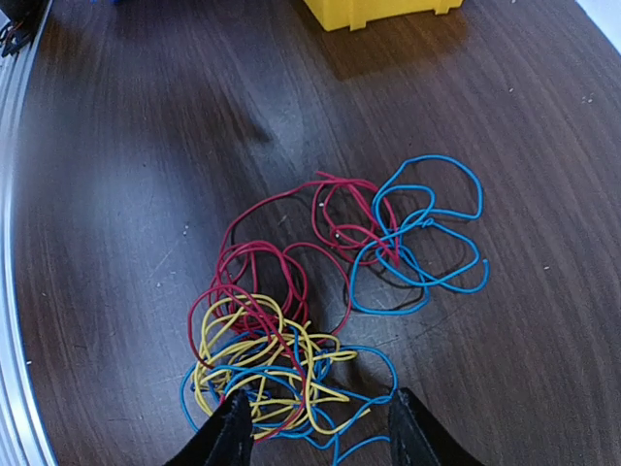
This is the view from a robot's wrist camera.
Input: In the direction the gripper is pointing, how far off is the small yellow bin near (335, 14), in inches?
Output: Around 8.6 in forward.
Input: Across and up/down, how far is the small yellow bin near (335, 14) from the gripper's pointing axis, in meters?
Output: It's 0.014 m to the right and 0.157 m up in the gripper's frame.
